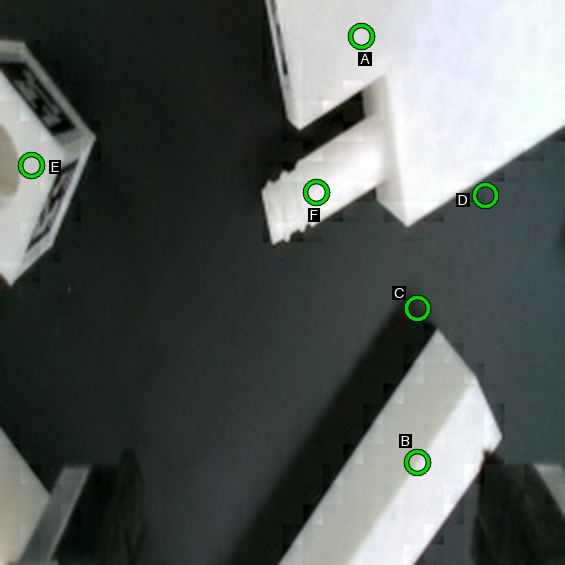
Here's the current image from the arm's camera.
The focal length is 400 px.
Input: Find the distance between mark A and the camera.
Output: 12.7 centimetres
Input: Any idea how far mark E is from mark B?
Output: 14.6 centimetres
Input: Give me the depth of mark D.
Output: 17.3 centimetres
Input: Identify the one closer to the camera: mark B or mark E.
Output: mark E
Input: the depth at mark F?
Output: 14.4 centimetres
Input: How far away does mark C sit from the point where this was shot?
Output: 17.8 centimetres
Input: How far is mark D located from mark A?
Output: 8.0 centimetres
